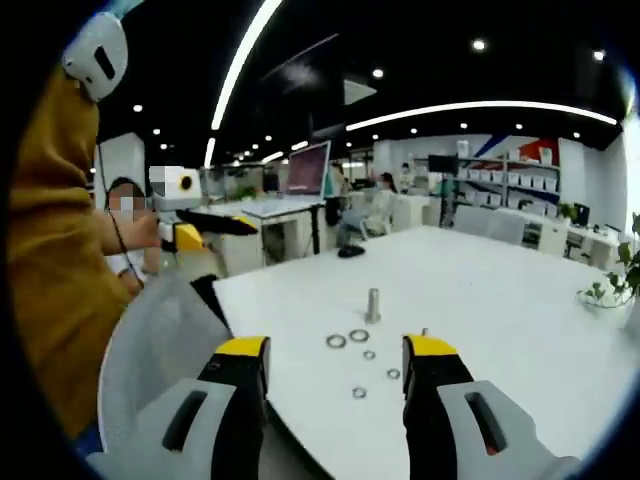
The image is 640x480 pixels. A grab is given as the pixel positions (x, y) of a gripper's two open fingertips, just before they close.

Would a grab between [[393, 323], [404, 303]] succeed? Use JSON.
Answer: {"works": false, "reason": "misses"}

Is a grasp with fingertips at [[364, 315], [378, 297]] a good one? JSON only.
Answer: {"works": true}

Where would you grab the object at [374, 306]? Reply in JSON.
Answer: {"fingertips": [[362, 304], [383, 309]]}

